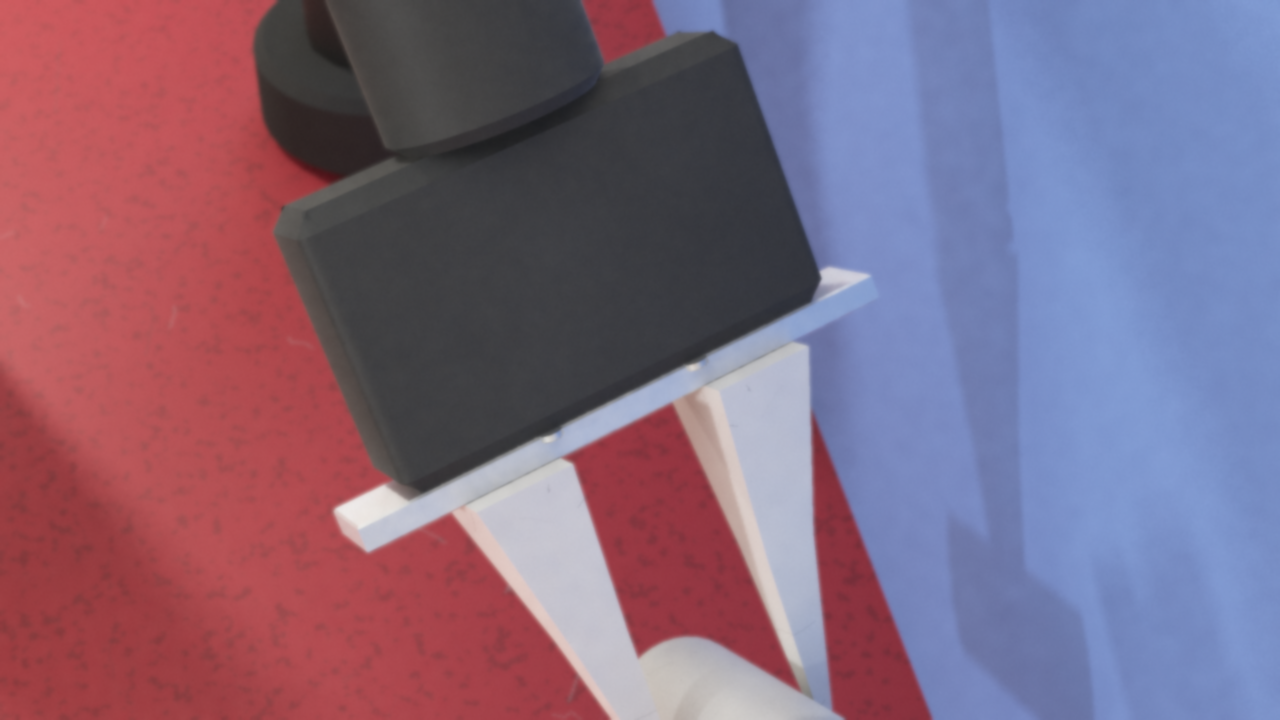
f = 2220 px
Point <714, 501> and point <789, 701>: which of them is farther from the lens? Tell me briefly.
Of the two, point <714, 501> and point <789, 701>, the farther is point <714, 501>.
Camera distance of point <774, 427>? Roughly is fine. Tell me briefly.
Point <774, 427> sits 46 cm from the camera.
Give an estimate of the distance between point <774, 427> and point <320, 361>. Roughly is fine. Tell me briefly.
A string stretched from point <774, 427> to point <320, 361> would measure 29 cm.
